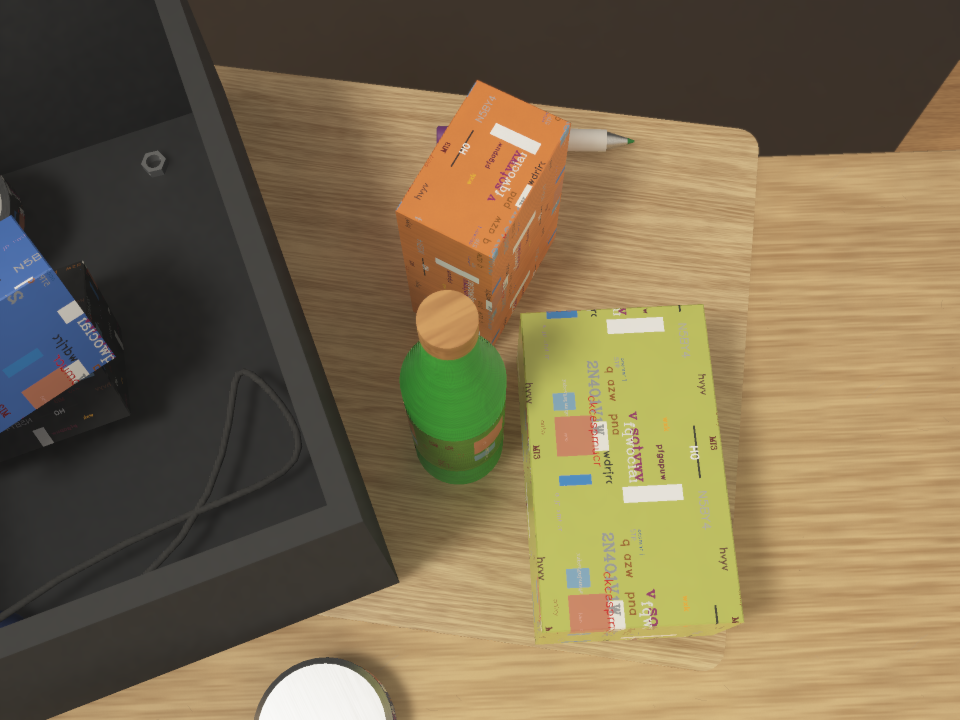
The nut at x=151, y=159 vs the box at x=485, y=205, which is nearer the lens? The box.
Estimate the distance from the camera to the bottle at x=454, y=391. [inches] Around 22.1 in.
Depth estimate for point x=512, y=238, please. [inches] Around 24.8 in.
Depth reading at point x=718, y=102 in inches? Around 53.4 in.
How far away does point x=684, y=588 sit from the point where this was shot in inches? Around 23.9 in.
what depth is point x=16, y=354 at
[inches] Around 23.1 in.
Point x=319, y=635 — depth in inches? Around 27.2 in.
